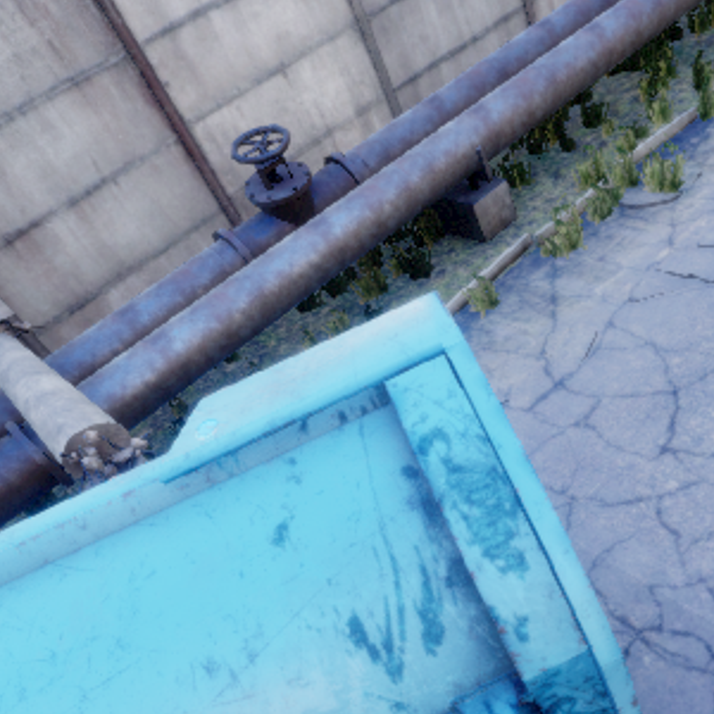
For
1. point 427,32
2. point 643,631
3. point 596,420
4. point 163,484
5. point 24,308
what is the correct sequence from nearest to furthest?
1. point 163,484
2. point 643,631
3. point 596,420
4. point 24,308
5. point 427,32

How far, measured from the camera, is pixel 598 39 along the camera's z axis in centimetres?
969

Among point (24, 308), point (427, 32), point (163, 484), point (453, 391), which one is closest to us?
point (453, 391)

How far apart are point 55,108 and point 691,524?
813 centimetres

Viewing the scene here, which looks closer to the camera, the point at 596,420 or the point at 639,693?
the point at 639,693

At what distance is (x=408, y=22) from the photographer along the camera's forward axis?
1174cm

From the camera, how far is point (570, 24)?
34.7 feet

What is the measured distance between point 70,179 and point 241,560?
26.2 ft

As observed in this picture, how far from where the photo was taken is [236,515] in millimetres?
3046

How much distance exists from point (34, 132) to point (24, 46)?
803mm

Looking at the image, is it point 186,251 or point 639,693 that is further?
point 186,251

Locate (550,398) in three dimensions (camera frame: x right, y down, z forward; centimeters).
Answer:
(179, 38, 685)

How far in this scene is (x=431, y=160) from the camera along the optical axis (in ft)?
29.0

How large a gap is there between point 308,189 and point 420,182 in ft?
4.14

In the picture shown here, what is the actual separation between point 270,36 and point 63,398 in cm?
601

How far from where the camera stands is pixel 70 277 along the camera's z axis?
1023 centimetres

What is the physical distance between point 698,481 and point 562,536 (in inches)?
137

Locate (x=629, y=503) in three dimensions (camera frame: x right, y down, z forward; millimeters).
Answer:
(2099, 1114, 5516)

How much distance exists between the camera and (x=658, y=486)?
5.52 m

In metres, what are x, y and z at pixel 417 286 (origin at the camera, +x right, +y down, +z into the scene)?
(0.78, -0.77, 9.35)

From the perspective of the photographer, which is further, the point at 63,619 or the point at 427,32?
the point at 427,32

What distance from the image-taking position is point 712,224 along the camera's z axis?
7.90 m

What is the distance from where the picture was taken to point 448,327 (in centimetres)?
314
